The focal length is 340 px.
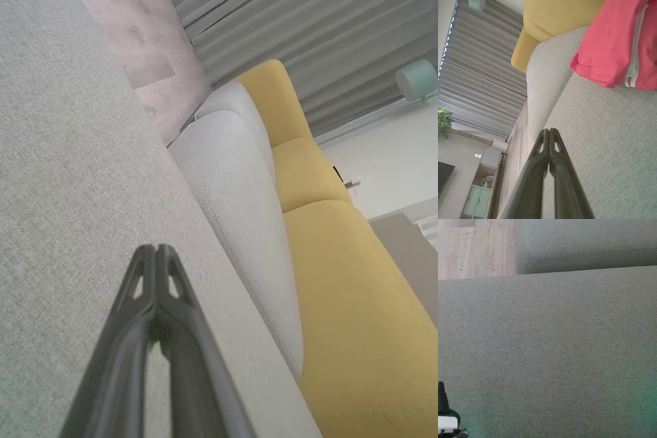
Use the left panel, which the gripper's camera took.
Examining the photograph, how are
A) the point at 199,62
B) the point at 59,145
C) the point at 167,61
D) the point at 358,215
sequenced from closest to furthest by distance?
1. the point at 59,145
2. the point at 358,215
3. the point at 167,61
4. the point at 199,62

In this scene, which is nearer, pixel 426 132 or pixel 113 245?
pixel 113 245

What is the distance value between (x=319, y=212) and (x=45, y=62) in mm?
1536

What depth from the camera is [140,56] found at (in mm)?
1674

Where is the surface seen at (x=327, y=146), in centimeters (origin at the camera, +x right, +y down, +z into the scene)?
(95.1, -65.3, 326.1)

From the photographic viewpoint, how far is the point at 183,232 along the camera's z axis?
0.32 meters

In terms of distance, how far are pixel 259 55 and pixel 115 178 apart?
347.9cm

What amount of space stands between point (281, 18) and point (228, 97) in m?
1.79

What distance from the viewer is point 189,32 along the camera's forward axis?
326.6 cm

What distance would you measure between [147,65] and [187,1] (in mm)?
1889

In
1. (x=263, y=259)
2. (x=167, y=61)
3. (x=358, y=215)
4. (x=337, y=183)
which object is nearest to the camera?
(x=263, y=259)

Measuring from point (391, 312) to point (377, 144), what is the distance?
2119 mm

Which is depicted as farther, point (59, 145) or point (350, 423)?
point (350, 423)

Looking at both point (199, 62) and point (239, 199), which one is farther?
point (199, 62)

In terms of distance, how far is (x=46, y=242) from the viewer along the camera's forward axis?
6.22 inches

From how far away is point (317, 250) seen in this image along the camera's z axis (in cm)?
138.0

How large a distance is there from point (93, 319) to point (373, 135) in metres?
3.23

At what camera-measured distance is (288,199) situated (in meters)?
1.86

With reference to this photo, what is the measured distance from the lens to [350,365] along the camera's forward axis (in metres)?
0.88

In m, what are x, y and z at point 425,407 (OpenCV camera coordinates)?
(0.435, 0.402, 0.774)

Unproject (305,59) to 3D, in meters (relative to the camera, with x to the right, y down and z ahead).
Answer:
(0.786, -1.489, 3.343)

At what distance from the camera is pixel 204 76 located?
10.774ft

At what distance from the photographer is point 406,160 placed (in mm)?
2383
